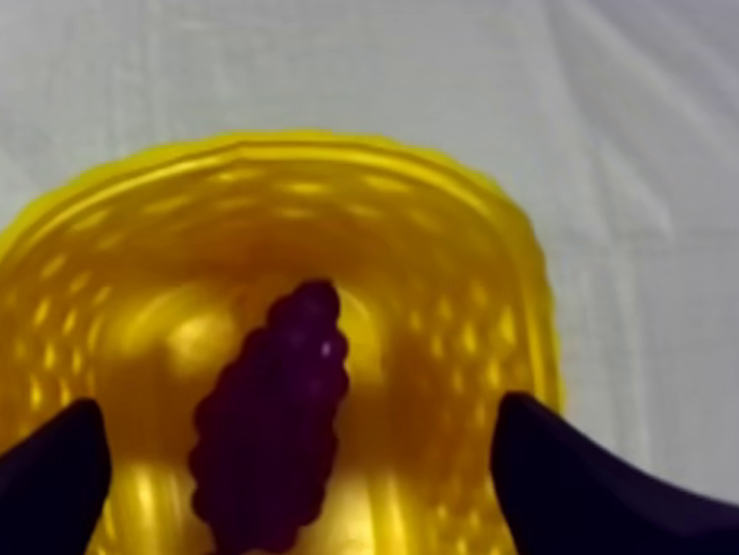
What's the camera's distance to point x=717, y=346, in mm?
311
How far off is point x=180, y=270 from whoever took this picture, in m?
0.25
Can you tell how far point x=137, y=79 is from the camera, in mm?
278
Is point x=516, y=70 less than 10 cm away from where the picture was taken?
no
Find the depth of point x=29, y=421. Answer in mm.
179
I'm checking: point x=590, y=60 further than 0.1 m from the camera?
yes
